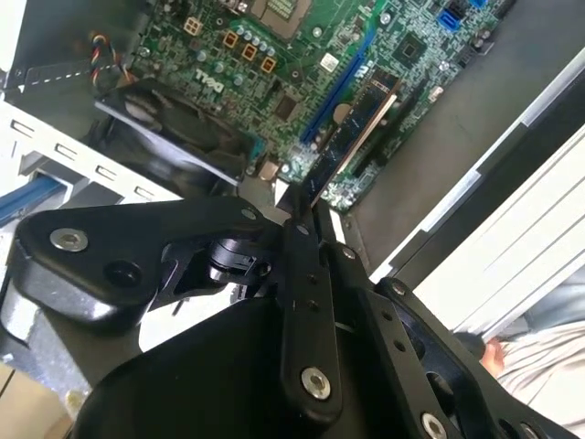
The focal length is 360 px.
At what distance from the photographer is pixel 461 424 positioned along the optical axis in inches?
3.26

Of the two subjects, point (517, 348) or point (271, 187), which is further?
point (517, 348)

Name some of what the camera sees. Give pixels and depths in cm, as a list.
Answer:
- ram [358,126]: 13.9 cm

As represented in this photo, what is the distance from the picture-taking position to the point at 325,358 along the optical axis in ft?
0.23

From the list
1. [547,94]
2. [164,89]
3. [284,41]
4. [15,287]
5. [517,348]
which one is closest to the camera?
[15,287]

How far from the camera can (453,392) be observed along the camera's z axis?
9.1 cm

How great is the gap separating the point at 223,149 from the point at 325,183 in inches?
4.79

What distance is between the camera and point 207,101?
13.04 inches

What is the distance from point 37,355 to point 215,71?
0.965ft

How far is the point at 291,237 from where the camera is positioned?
11.2cm

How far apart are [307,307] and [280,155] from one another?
11.30 inches

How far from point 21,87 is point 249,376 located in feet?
0.71

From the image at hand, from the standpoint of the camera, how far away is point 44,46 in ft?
0.65

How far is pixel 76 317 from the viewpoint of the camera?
6.6 centimetres

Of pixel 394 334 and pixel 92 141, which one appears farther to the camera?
pixel 92 141

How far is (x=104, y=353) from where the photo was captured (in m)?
0.06

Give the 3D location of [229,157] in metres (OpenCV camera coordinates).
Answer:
(-0.040, -0.040, 0.236)

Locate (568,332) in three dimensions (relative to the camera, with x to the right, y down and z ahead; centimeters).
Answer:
(63.6, 26.1, 82.3)
